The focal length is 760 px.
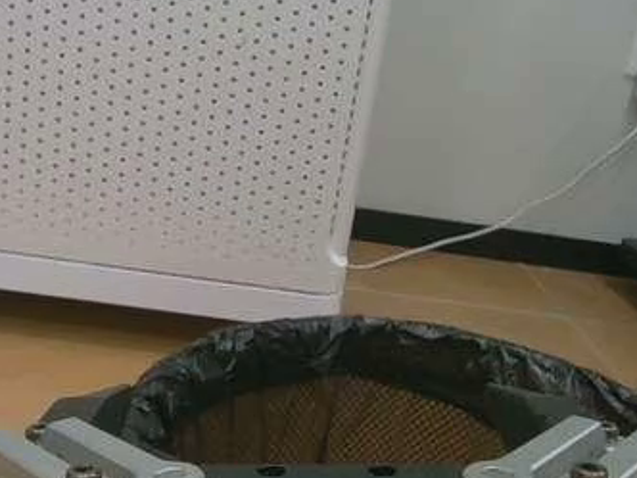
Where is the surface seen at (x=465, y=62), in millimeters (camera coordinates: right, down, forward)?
(244, -296, 1277)

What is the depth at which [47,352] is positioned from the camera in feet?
2.652

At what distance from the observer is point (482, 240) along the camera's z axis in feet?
4.490

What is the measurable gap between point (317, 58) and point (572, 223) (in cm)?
79.0

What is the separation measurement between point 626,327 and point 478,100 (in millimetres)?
434

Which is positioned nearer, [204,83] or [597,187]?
[204,83]

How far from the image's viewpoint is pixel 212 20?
0.726 m

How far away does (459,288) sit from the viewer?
1.209 m

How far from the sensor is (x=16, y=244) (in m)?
0.788

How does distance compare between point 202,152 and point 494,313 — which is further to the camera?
point 494,313

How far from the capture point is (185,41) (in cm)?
73.1

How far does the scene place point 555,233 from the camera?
4.521 ft

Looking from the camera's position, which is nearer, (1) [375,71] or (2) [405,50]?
(1) [375,71]

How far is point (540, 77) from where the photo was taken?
128.9cm

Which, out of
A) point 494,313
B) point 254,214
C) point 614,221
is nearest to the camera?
point 254,214

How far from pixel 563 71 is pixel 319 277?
2.304 ft

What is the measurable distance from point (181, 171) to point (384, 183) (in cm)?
62.2

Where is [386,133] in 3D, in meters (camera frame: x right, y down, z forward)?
(0.115, -0.181, 1.305)

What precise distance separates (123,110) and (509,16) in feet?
2.482

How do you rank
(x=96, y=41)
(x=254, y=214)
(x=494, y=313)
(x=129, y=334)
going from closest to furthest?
(x=96, y=41) → (x=254, y=214) → (x=129, y=334) → (x=494, y=313)

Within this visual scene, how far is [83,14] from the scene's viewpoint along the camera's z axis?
71.8 cm

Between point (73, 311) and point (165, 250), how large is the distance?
0.622 feet

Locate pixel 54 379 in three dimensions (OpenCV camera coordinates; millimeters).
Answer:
(-271, 144, 762)
